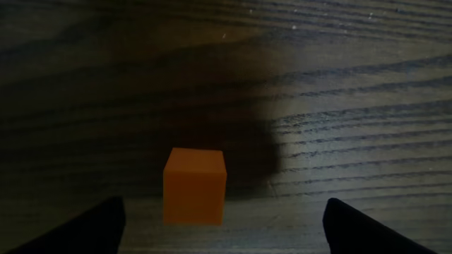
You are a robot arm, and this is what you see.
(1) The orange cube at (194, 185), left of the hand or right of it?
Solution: To grasp the orange cube at (194, 185), the jaws have to slide left.
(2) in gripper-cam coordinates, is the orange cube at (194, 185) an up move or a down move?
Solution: In image space, the end effector points at the orange cube at (194, 185) after moving up.
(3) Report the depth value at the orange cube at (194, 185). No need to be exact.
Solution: The orange cube at (194, 185) is at a depth of 9 centimeters.
